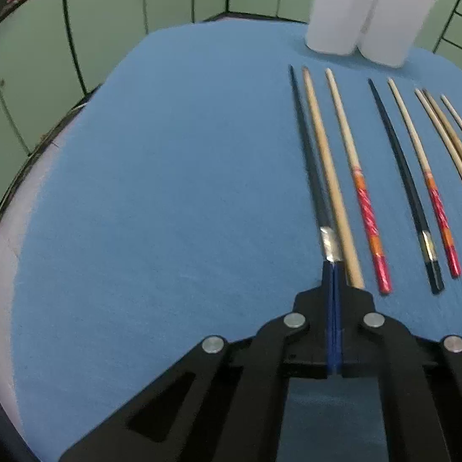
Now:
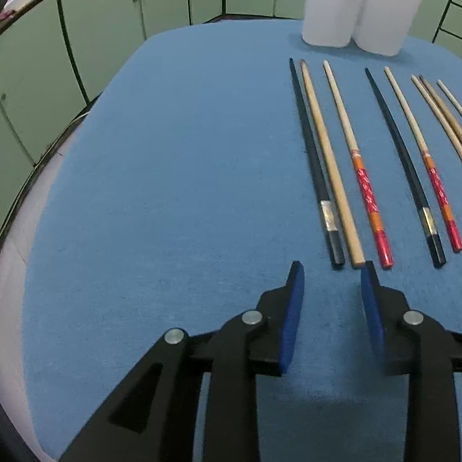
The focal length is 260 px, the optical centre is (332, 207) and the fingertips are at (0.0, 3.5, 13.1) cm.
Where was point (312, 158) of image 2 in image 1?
[312, 174]
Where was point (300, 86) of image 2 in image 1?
[301, 96]
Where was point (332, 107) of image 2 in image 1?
[334, 120]
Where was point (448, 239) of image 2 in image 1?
[447, 264]
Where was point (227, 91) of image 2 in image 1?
[225, 97]
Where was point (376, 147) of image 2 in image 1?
[377, 164]
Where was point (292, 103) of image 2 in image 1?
[291, 113]
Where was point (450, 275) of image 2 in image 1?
[446, 301]
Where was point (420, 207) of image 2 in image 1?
[420, 231]
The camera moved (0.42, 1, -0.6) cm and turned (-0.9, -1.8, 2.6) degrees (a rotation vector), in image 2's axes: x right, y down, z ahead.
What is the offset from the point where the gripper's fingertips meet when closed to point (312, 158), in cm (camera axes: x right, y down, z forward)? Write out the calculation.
Same point in image 1: (312, 174)
Lens distortion: small
Corrected for the turn = (312, 174) rotated by (0.9, 1.8, -2.6) degrees = (319, 171)
Disparity in y = 171 - 158 = 13 px
Pixels from centre = 171 - 207 = -36 px
Depth = (focal length · move down - pixels from centre · move ahead) / disparity = (260 · 1 - (-36) · (-0.6)) / 13 = (260 - 21.6) / 13 = 238.4 / 13 = 18.3 cm
Right of the camera = (x - centre x) · depth / focal length = (312 - 332) · 18.3 / 260 = -1.4 cm
Down from the camera = (y - centre y) · depth / focal length = (158 - 207) · 18.3 / 260 = -3.4 cm
Offset = (right, down, depth) - fingertips = (-1.4, -3.4, 18.3) - (0.0, 3.5, 13.1) = (-1.4, -6.9, 5.2) cm
Is that point where the fingertips would close? no
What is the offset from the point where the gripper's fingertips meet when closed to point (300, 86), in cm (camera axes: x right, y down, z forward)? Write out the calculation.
Same point in image 1: (301, 96)
Lens distortion: too large to triangulate
Depth ≈ 23.3 cm
Right of the camera ≈ -3.1 cm
Down from the camera ≈ -11.8 cm
Offset = (right, down, depth) - fingertips = (-3.1, -11.8, 23.3) - (0.0, 3.5, 13.1) = (-3.1, -15.3, 10.2) cm
Is that point where the fingertips would close? no
